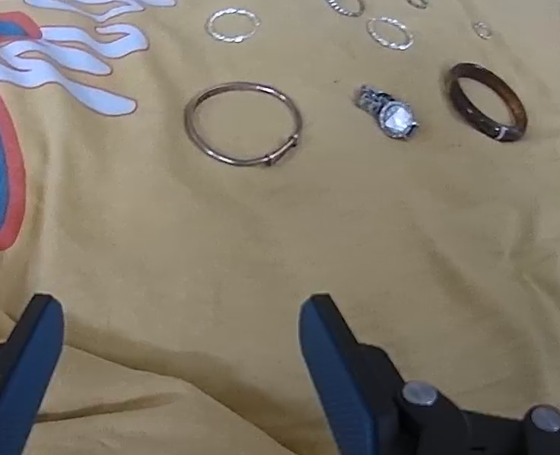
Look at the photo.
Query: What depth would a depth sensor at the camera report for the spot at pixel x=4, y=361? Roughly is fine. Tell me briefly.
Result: Around 8 cm.
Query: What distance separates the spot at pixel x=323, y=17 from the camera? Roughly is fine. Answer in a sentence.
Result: It's 35 cm away.
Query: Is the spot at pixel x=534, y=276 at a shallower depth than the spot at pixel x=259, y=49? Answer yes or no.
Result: yes
